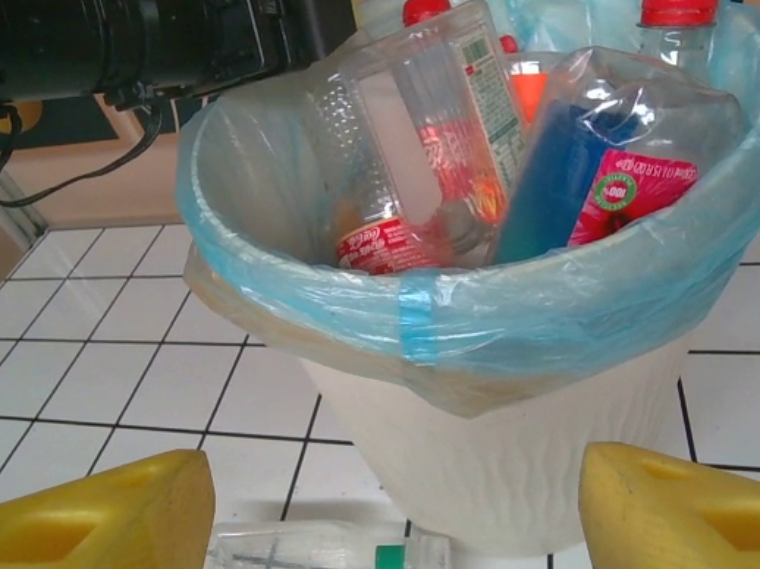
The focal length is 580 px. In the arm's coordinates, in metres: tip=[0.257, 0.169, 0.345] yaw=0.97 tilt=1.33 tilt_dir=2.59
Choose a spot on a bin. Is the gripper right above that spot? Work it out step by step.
Bin: at (499, 449)
Going straight down, the gripper lands: below the image
Gap right in the image ≈ 0.015 m
Gap up in the image ≈ 0.093 m
Image right, in the arm's axes = (cos(yaw), sin(yaw)) = (cos(0.97), sin(0.97)) = (0.565, 0.825)
Image up, in the arm's axes = (-sin(yaw), cos(yaw)) = (-0.825, 0.565)
Move = gap right · image right + gap up · image up = 0.015 · (0.565, 0.825) + 0.093 · (-0.825, 0.565) = (-0.068, 0.065) m
Target = tip + move = (0.257, 0.169) + (-0.068, 0.065) = (0.189, 0.234) m
Length of the move = √((-0.068)² + 0.065²) = 0.094 m
Lined up (within 0.02 m)? 0.094 ≥ 0.02, so no
